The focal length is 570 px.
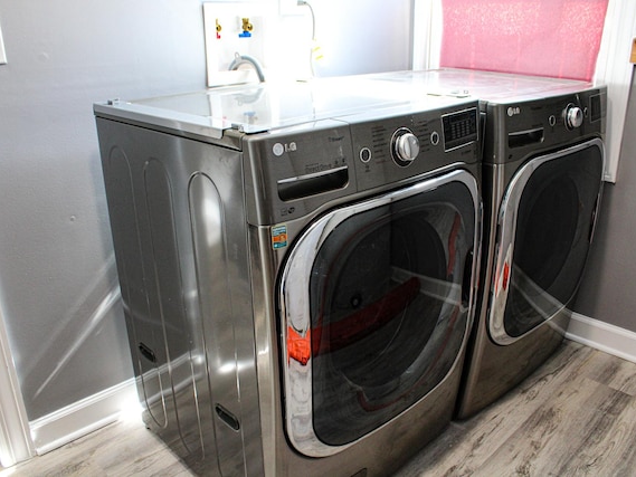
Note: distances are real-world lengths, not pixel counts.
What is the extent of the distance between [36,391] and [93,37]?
0.96m

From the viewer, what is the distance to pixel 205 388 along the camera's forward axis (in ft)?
4.37

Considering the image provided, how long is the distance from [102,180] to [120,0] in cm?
46

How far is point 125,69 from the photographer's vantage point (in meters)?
1.51

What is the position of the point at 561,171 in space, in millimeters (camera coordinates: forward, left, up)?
(1582, -675, 186)

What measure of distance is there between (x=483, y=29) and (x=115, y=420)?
183cm

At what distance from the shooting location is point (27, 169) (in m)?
1.41

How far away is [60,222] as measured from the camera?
149cm

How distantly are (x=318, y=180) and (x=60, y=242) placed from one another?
83 centimetres

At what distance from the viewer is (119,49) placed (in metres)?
1.48

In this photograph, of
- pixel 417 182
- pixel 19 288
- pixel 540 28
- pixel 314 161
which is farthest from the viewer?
pixel 540 28

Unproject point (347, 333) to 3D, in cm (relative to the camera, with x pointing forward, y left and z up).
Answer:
(120, -6, -20)

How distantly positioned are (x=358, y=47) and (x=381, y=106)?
38.5 inches

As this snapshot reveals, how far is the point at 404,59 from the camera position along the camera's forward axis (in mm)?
2344

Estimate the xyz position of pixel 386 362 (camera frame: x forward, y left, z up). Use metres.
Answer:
(1.33, -0.16, -0.29)

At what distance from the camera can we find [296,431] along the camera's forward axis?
1164 mm

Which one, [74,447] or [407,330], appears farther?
[74,447]

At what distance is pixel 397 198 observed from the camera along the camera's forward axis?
1.15m

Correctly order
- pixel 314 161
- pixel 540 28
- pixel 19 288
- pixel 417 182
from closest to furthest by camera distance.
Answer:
pixel 314 161
pixel 417 182
pixel 19 288
pixel 540 28

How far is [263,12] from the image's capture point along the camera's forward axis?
5.70 feet

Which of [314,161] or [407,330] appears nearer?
[314,161]

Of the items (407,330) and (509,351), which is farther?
(509,351)

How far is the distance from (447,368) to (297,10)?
3.92 ft
